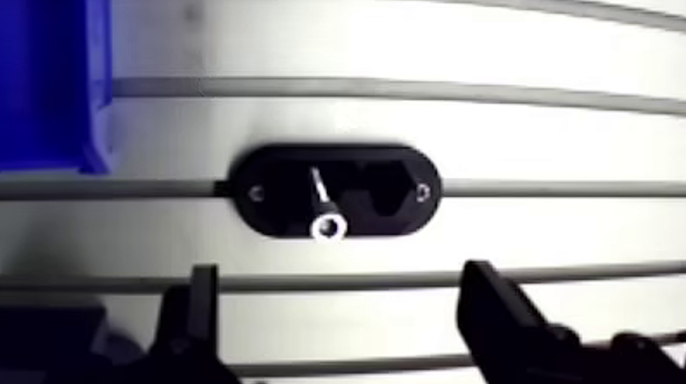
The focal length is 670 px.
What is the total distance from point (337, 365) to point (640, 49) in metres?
0.252

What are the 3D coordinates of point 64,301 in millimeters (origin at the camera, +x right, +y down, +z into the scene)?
(-143, 57, 318)

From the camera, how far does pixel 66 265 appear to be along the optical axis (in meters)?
0.314

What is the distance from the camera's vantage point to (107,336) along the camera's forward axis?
32.2 centimetres

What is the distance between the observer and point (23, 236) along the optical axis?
0.307 m

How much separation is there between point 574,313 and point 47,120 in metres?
0.313

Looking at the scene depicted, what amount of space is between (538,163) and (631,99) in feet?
0.253

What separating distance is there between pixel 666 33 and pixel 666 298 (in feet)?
0.542

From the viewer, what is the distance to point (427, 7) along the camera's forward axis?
0.324 m

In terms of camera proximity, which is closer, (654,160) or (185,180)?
(185,180)

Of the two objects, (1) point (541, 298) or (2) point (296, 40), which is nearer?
(2) point (296, 40)

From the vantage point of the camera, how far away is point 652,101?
370mm

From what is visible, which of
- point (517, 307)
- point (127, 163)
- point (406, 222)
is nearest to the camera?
point (517, 307)

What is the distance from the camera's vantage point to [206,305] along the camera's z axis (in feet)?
0.481

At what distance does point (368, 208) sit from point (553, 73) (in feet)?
0.423

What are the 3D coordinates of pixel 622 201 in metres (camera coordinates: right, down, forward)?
(0.168, 0.004, 0.372)

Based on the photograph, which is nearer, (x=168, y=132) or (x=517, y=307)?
(x=517, y=307)

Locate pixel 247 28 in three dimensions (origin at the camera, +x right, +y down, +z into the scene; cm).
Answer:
(-4.4, -7.8, 30.8)

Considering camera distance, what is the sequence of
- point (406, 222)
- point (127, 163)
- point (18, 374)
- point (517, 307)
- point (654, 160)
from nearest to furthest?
point (517, 307) < point (18, 374) < point (127, 163) < point (406, 222) < point (654, 160)

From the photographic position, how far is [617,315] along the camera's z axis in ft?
1.275

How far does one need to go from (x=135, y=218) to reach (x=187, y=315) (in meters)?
0.188

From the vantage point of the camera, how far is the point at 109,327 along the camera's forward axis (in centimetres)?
32.6

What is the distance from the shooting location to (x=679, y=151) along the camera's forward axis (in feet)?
1.227
